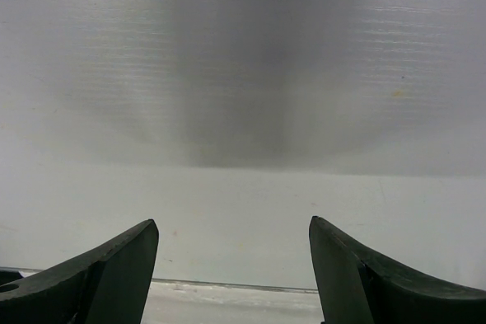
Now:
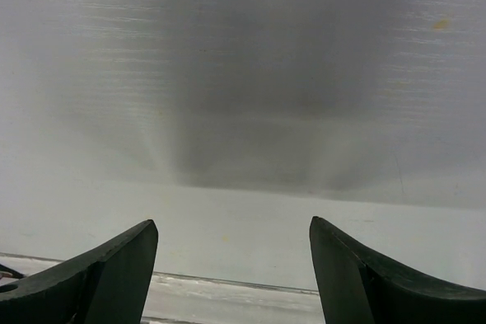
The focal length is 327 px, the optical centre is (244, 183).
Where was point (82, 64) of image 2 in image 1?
[148, 118]
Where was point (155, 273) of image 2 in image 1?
[172, 280]
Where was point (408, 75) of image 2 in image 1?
[378, 122]
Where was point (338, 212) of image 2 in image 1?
[334, 218]
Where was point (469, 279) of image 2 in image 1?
[447, 271]
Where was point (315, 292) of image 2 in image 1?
[317, 292]
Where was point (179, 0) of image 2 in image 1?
[225, 81]
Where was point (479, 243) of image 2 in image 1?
[449, 239]
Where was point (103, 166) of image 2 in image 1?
[146, 189]
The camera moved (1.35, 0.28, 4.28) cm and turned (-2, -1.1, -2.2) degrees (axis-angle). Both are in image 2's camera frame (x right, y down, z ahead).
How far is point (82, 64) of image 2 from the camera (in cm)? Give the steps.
Match in image 1: (148, 118)
Lens distortion: small
Without the rotation = (148, 118) rotated by (2, 1.1, 2.2) degrees = (157, 103)
Shift in x = 157 - 82 = 75 px
Pixels from centre = 157 - 244 = -87 px
Depth = (focal length * move right - pixels from centre * move ahead) / shift = (327 * 1.35 - (-87) * 4.28) / 75 = (441.45 - (-372.36)) / 75 = 813.81 / 75 = 10.9 cm
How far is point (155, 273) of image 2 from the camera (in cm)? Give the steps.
Match in image 1: (172, 280)
Lens distortion: small
Without the rotation = (172, 280) rotated by (2, 1.1, 2.2) degrees = (176, 265)
Shift in x = 176 - 155 = 21 px
Pixels from centre = 176 - 244 = -68 px
Depth = (focal length * move right - pixels from centre * move ahead) / shift = (327 * 1.35 - (-68) * 4.28) / 21 = (441.45 - (-291.04)) / 21 = 732.49 / 21 = 34.9 cm
